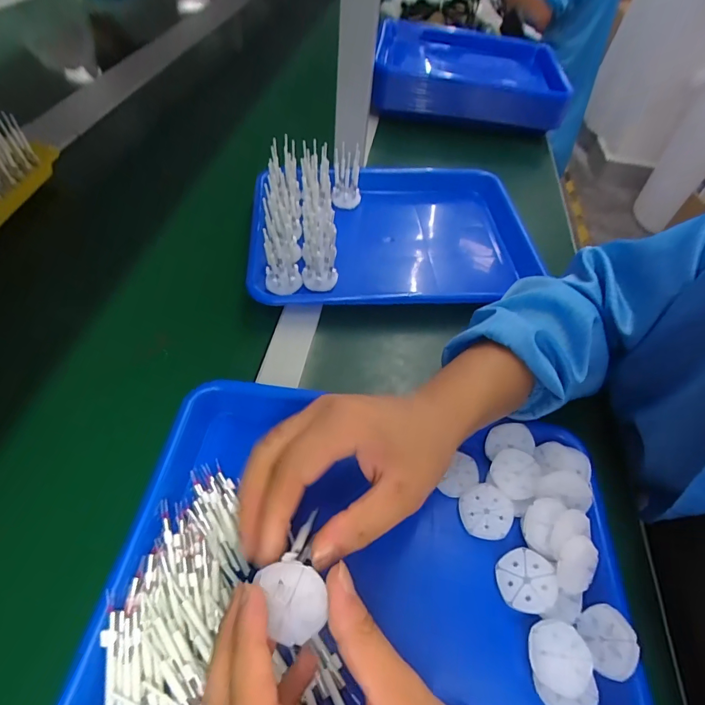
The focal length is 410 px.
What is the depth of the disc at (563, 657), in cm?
25.5
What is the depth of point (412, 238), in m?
0.48
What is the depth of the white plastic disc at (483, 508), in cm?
30.9
